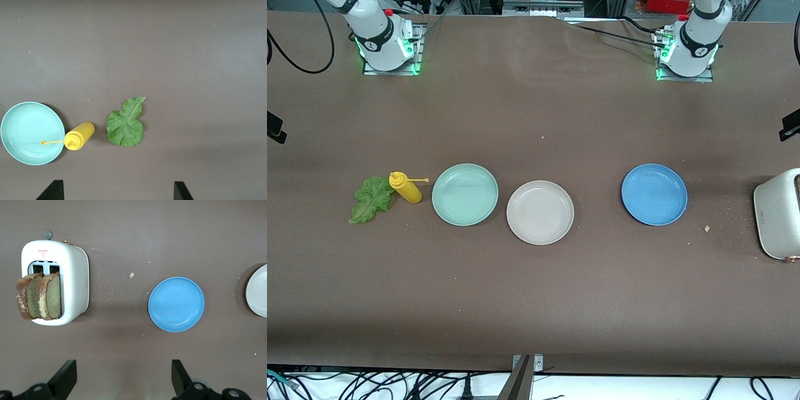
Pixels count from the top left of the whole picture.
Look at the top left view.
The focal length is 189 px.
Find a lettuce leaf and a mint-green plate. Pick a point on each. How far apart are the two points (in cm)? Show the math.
Lettuce leaf: at (127, 124), depth ≈ 57.2 cm
Mint-green plate: at (27, 133), depth ≈ 58.8 cm
Difference in the image plane ≈ 31.7 cm
Depth difference = 58.8 - 57.2 = 1.6 cm
Total distance = sqrt(difference in the image plane^2 + depth difference^2) = sqrt(31.7^2 + 1.6^2) = 31.7 cm
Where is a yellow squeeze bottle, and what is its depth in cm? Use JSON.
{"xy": [79, 136], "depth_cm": 44.4}
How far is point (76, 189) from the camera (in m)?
0.621
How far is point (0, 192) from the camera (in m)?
0.627
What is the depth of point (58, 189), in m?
0.140
